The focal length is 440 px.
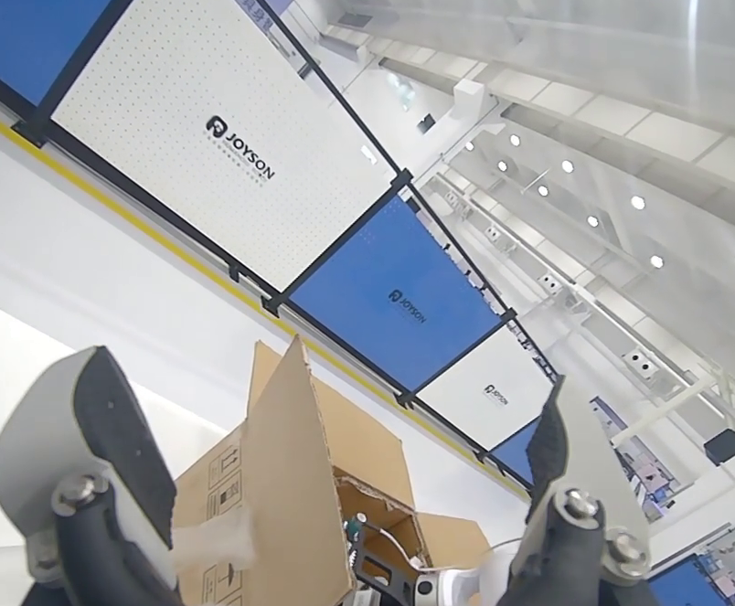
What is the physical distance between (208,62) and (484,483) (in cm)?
380.5

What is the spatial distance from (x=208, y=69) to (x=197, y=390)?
1.452 meters

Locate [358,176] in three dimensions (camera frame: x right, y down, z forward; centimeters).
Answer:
(-4.9, -69.2, 251.4)

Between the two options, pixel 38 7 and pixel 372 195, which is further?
pixel 372 195

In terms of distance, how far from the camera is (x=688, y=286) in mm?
8373

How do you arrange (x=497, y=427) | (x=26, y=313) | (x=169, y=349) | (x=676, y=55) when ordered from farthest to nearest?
(x=676, y=55) > (x=497, y=427) > (x=169, y=349) > (x=26, y=313)

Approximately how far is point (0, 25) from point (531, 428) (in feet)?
15.358

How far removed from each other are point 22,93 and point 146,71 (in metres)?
0.554

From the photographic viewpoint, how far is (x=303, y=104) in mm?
2230

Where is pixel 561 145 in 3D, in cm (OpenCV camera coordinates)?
(396.0, -319.7, 955.0)

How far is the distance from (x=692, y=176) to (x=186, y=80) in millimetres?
8607

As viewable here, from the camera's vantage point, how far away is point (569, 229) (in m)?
9.716

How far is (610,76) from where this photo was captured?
844.3cm

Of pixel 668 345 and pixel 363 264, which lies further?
pixel 668 345

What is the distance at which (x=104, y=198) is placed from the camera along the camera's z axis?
209.2cm

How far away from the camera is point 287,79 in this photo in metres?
2.151

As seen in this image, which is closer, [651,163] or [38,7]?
[38,7]

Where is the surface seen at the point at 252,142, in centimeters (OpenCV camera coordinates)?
(-57.7, -80.7, 225.6)

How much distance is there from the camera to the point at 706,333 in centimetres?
788.4

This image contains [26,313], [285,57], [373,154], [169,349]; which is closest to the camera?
[26,313]

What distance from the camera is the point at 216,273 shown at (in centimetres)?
252.6

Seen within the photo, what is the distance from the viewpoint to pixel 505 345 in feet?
11.643

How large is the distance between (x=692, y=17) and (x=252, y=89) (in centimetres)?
772.3
